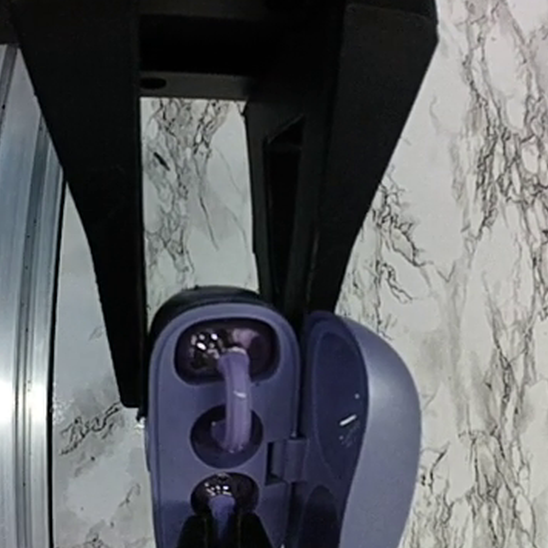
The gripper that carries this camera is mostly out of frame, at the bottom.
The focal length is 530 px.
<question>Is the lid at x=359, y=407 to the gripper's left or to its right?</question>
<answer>right</answer>
